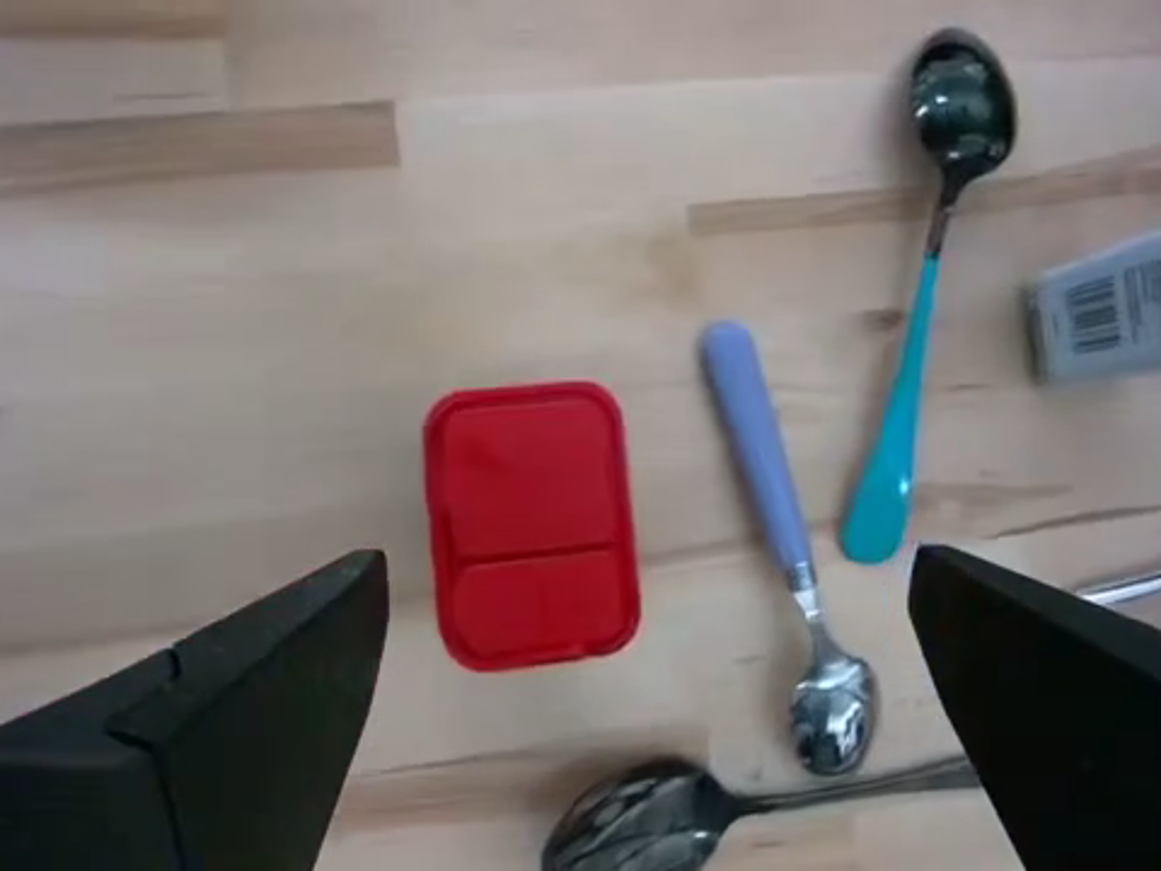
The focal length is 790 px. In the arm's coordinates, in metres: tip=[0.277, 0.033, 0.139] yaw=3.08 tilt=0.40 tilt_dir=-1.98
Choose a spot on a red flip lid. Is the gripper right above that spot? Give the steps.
Red flip lid: pixel (521, 443)
Where the gripper would land: (578, 533)
Error right in the image ≈ -0.014 m
Error up in the image ≈ 0.021 m
Image right, in the arm's axes = (cos(yaw), sin(yaw)) = (cos(3.08), sin(3.08)) = (-0.998, 0.062)
Image up, in the arm's axes = (-sin(yaw), cos(yaw)) = (-0.062, -0.998)
Move = error right × image right + error up × image up = -0.014 × (-0.998, 0.062) + 0.021 × (-0.062, -0.998) = (0.013, -0.022) m
Target = tip + move = (0.277, 0.033) + (0.013, -0.022) = (0.290, 0.011) m
Distance to move = √(0.013² + (-0.022)²) = 0.026 m
Lined up (within 0.02 m)? 0.026 ≥ 0.02, so no
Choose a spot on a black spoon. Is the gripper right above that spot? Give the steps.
Black spoon: pixel (647, 823)
Where the gripper would land: (578, 533)
Error right in the image ≈ 0.028 m
Error up in the image ≈ -0.095 m
Image right, in the arm's axes = (cos(yaw), sin(yaw)) = (cos(3.08), sin(3.08)) = (-0.998, 0.062)
Image up, in the arm's axes = (-sin(yaw), cos(yaw)) = (-0.062, -0.998)
Move = error right × image right + error up × image up = 0.028 × (-0.998, 0.062) + (-0.095) × (-0.062, -0.998) = (-0.022, 0.097) m
Target = tip + move = (0.277, 0.033) + (-0.022, 0.097) = (0.255, 0.130) m
Distance to move = √((-0.022)² + 0.097²) = 0.099 m
Lined up (within 0.02 m)? 0.099 ≥ 0.02, so no
